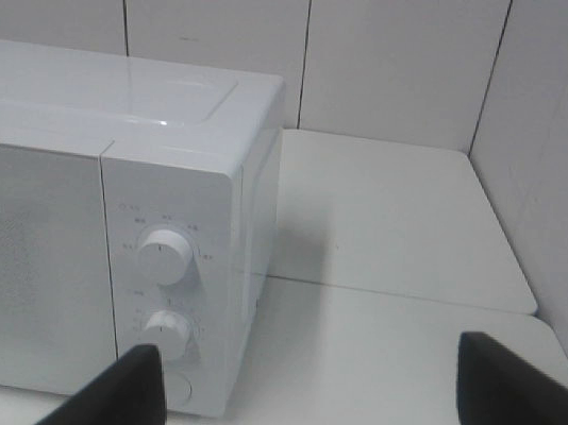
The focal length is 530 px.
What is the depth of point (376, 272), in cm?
71.5
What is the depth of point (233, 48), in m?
1.023
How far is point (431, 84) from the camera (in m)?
1.037
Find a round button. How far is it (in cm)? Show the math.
Location: (165, 250)
Endpoints: (138, 244), (187, 267)
Size in pixels = √((187 − 138)² + (267 − 244)²) = 54 px
Real size ≈ 3.7 cm
Distance from the camera = focal length × real size ÷ size in pixels = 530 × 3.7 ÷ 54 = 36.3 cm
